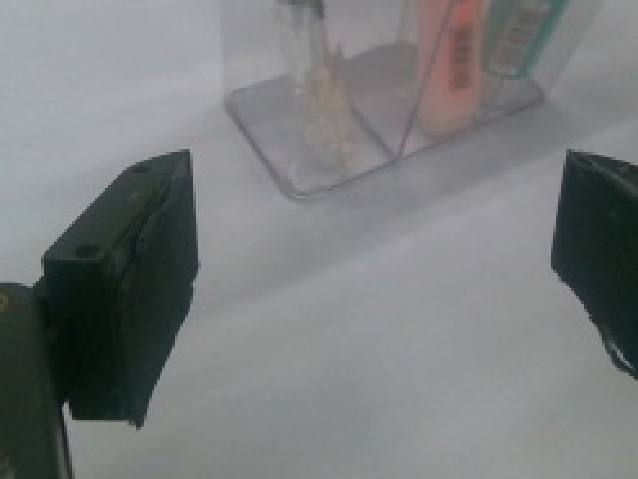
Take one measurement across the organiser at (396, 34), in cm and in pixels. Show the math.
Actual size ~ 12.8 cm
Opposite edges: (225, 34), (580, 34)
Size in pixels = 580 - 225 = 355 px
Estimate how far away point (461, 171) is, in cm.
20.7
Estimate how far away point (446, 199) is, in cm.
19.8
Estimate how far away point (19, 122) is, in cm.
19.9
